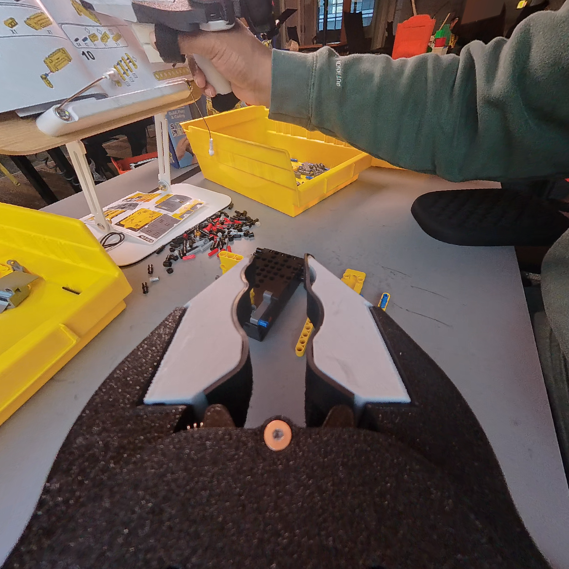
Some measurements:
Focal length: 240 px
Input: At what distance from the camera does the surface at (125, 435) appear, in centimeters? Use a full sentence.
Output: The surface at (125, 435) appears at a camera distance of 5.6 cm.
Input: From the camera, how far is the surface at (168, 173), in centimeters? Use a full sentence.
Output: From the lens, the surface at (168, 173) is about 42.6 cm away.
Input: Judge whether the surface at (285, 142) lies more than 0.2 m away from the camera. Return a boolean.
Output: True
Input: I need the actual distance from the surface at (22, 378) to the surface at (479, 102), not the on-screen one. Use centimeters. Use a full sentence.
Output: The real-world distance between the surface at (22, 378) and the surface at (479, 102) is approximately 49.8 cm.
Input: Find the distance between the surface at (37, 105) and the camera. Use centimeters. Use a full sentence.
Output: The surface at (37, 105) appears at a camera distance of 20.6 cm.
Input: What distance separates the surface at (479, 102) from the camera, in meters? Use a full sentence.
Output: In this image, the depth of the surface at (479, 102) is roughly 0.262 m.
